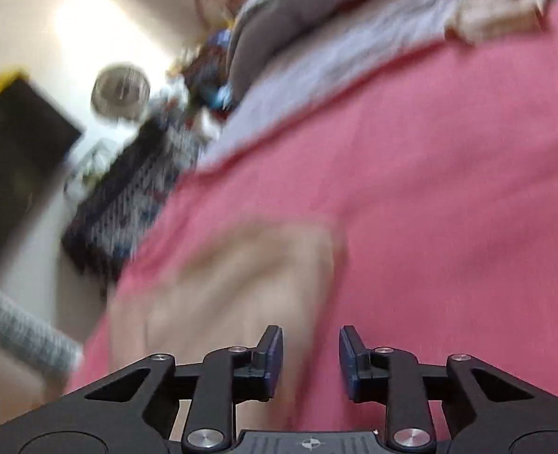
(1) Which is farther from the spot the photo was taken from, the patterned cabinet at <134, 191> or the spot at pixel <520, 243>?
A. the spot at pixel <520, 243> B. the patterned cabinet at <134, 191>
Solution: B
